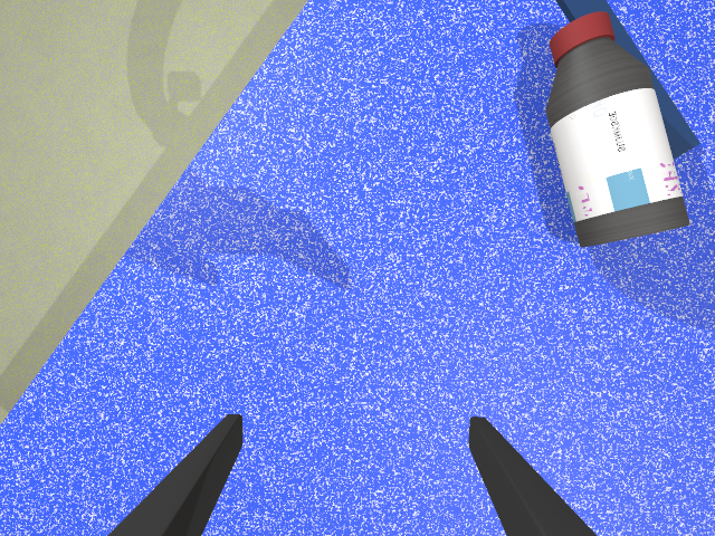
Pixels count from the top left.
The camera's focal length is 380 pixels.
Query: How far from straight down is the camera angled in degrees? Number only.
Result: 3
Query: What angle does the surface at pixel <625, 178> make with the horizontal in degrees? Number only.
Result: 26
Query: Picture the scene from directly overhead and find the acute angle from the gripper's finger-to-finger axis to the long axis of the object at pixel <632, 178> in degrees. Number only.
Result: 77
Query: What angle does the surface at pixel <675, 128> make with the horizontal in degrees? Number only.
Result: 0
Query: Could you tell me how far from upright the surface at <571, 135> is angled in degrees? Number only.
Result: 21
